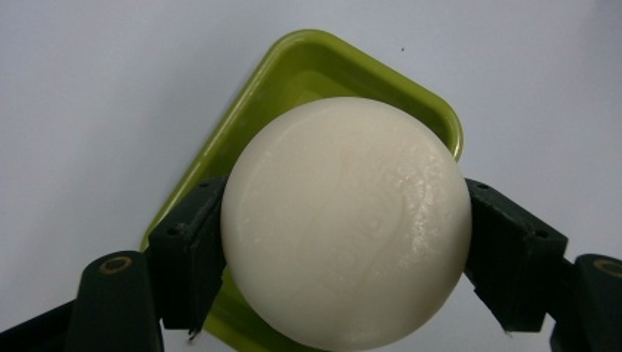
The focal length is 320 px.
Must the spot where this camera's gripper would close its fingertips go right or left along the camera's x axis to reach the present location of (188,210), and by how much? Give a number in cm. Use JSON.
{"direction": "left", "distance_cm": 3.9}

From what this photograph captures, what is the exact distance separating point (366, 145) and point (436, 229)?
26mm

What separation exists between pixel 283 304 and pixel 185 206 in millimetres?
34

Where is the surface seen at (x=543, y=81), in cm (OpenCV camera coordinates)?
(13.1, -5.4, 17.9)

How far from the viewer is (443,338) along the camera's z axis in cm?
15.7

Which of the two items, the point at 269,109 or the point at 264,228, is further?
the point at 269,109

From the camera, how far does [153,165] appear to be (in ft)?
0.539

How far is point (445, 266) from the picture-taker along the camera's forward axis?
7.5 centimetres

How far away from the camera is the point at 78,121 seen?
167 mm

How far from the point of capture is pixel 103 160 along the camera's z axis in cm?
16.3

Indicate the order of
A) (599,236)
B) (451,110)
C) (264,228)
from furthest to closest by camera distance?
1. (599,236)
2. (451,110)
3. (264,228)

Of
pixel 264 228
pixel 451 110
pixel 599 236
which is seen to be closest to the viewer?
pixel 264 228

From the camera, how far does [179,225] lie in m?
0.070

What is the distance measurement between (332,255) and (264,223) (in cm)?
1.7

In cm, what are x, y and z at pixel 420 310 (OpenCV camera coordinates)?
(2.5, 3.1, 7.4)

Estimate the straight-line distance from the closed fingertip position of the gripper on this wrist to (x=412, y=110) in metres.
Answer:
0.064

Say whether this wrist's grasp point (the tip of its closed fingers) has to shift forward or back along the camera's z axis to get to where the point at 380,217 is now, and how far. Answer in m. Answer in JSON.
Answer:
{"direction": "back", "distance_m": 0.040}

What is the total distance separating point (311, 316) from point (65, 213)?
0.151 m

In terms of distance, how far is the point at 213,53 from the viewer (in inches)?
6.91

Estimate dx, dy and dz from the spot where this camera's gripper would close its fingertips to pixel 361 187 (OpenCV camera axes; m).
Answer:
(0.002, -0.005, -0.039)

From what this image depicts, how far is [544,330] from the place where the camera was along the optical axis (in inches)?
6.25

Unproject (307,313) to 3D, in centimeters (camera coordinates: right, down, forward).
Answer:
(-0.1, 3.2, 7.4)

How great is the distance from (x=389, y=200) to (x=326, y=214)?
15mm

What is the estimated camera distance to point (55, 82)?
0.170 metres

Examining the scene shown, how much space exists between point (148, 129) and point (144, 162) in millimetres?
17

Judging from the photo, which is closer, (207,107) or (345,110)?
(345,110)
